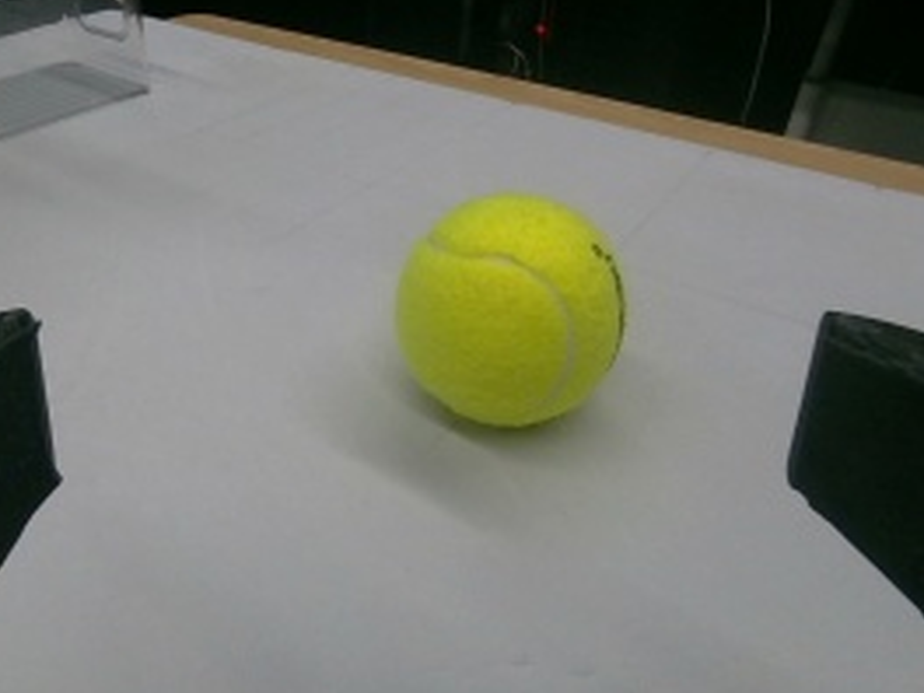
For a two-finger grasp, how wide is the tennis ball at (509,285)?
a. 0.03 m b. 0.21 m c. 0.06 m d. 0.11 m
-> c
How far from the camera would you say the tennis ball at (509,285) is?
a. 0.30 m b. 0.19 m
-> b
